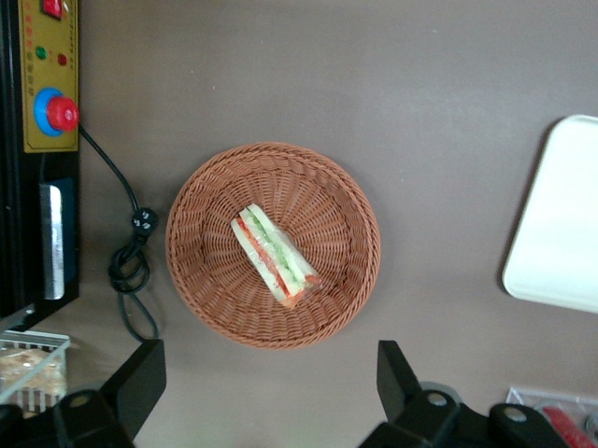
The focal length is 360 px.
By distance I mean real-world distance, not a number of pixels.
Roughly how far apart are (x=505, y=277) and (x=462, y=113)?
0.248m

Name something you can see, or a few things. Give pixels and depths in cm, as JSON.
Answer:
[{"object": "round reddish-brown basket", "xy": [209, 299], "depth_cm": 53.3}, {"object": "sandwich", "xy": [275, 254], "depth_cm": 44.8}, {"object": "cream tray", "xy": [562, 234], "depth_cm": 52.0}]

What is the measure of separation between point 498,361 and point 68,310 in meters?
0.699

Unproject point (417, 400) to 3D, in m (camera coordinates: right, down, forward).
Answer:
(0.033, 0.050, 0.104)

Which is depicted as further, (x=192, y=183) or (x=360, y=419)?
(x=360, y=419)

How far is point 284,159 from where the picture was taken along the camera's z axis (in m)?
0.471

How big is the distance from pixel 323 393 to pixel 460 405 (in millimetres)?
546

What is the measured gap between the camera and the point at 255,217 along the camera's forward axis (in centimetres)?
48.8

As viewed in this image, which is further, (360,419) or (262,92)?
(360,419)

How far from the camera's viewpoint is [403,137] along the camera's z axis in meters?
0.500

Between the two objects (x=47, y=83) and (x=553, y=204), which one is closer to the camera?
(x=47, y=83)

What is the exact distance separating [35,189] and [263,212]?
0.278m

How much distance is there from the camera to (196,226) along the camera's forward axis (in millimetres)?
520

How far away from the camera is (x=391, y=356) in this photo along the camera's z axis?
0.426 feet

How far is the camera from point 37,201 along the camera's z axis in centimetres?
44.3

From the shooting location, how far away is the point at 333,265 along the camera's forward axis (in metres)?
0.533

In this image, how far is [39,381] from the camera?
1.925 feet

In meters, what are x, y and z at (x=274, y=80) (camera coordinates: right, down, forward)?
(-0.037, -0.201, 0.489)
